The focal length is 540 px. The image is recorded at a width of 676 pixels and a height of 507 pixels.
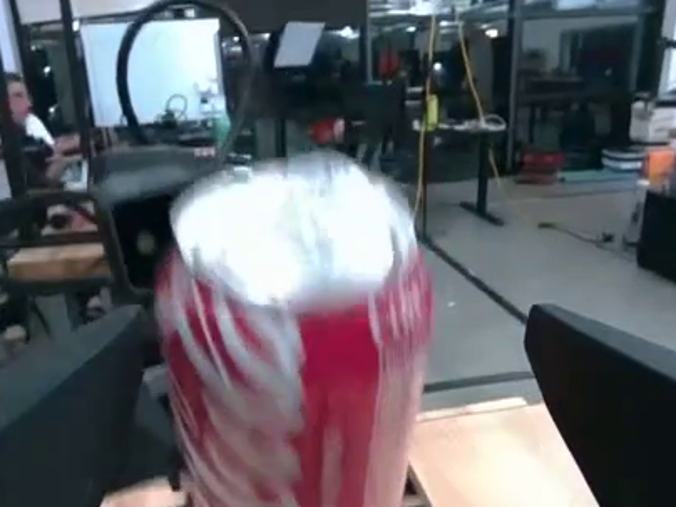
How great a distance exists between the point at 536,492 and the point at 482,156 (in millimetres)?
4389

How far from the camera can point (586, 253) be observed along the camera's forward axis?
3686 millimetres

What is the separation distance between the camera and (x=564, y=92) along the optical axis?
4516mm

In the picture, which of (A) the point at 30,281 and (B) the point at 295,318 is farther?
(A) the point at 30,281

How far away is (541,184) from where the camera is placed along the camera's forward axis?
4910 mm

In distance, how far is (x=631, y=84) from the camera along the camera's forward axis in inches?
179.51

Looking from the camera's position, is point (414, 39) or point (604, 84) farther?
point (604, 84)

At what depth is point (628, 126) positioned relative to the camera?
4.609 meters

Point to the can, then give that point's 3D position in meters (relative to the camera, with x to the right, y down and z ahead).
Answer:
[300, 380], at (-0.007, 0.023, 0.097)

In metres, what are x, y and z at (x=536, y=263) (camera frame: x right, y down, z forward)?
(1.251, 0.060, 3.557)

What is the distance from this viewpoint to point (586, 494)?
38.8 cm

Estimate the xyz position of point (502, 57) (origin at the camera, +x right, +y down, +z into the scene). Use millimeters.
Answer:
(1306, -1566, 4400)

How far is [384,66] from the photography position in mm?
4221

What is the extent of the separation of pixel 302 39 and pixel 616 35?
8.550 feet

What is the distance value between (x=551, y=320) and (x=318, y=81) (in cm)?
405.4

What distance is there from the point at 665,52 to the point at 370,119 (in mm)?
2204

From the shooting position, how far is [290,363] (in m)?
0.096

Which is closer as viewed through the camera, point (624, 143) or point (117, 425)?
point (117, 425)
